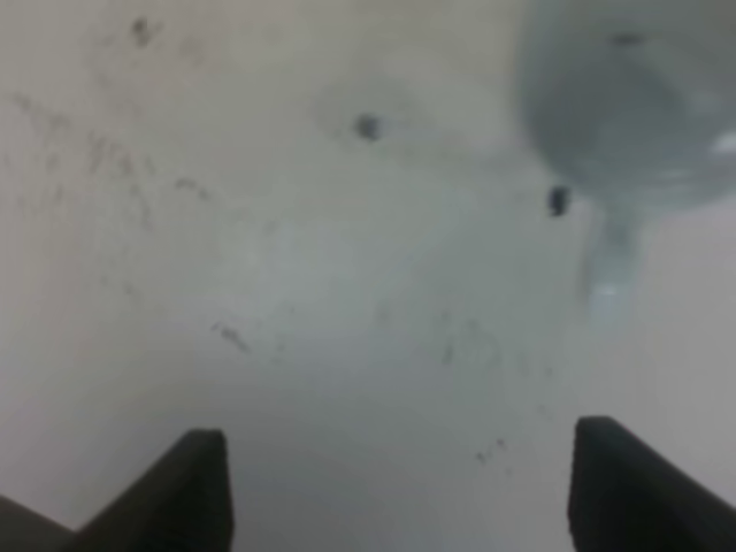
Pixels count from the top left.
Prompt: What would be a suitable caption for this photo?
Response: A blurry, see-through rounded object with a narrow stem rests on a scuffed pale surface.

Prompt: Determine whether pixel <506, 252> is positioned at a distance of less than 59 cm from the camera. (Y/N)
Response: Y

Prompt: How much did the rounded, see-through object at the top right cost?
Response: I can't tell its price from the photo.

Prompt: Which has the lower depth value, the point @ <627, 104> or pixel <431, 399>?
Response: point @ <627, 104>

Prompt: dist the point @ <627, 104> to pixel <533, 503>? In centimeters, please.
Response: 15.3

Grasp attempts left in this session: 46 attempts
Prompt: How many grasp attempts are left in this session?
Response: There are 46 grasp attempts left.

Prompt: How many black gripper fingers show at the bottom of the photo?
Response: Two fingers.

